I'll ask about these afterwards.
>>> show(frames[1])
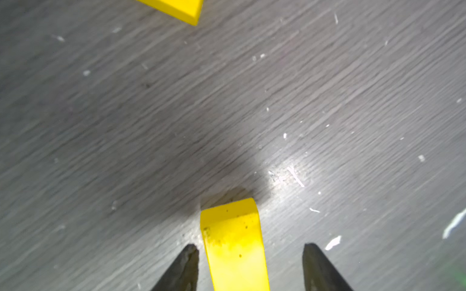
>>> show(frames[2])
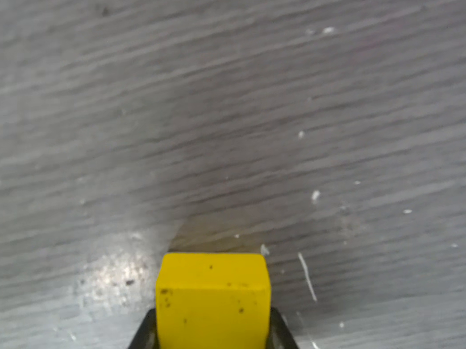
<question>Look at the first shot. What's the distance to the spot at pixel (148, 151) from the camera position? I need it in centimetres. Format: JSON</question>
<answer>{"result_cm": 10.1}</answer>
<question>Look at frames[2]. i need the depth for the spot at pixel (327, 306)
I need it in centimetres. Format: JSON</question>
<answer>{"result_cm": 9.7}</answer>
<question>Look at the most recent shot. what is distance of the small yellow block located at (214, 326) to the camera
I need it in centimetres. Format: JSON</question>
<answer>{"result_cm": 8.0}</answer>
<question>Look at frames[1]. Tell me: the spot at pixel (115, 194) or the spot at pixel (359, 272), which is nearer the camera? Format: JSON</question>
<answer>{"result": "spot at pixel (115, 194)"}</answer>
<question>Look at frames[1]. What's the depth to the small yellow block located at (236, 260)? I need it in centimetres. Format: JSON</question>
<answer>{"result_cm": 10.5}</answer>
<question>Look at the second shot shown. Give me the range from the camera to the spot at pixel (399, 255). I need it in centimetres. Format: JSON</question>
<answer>{"result_cm": 9.2}</answer>
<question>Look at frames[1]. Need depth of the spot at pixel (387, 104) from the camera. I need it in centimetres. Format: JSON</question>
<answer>{"result_cm": 11.6}</answer>
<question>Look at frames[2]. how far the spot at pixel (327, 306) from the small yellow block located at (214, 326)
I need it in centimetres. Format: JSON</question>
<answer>{"result_cm": 3.8}</answer>
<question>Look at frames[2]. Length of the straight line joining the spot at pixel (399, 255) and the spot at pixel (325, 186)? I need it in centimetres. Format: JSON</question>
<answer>{"result_cm": 3.0}</answer>
